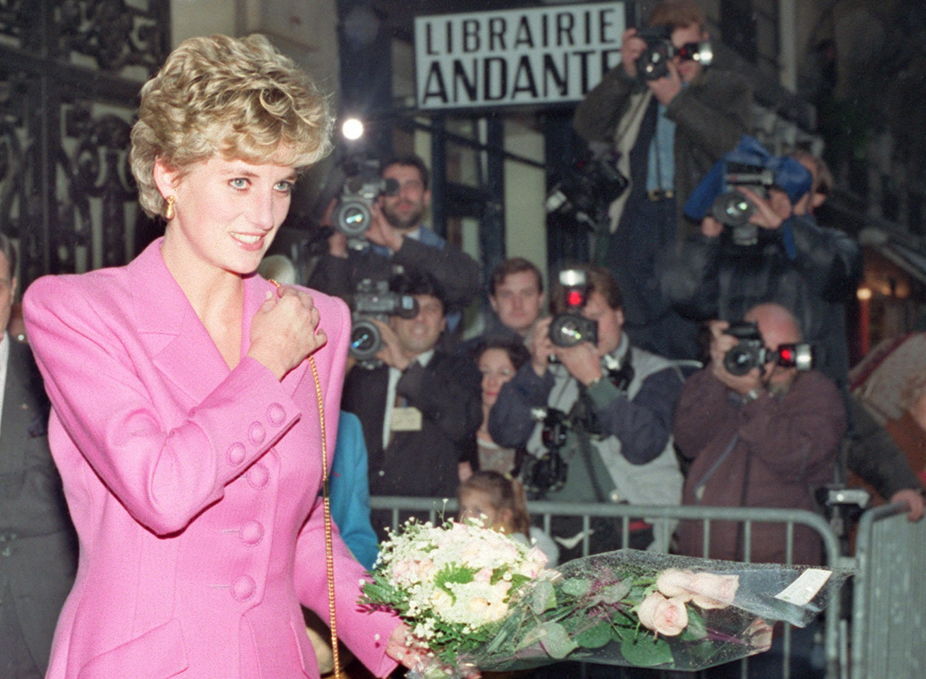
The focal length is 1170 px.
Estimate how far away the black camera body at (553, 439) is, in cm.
445.3
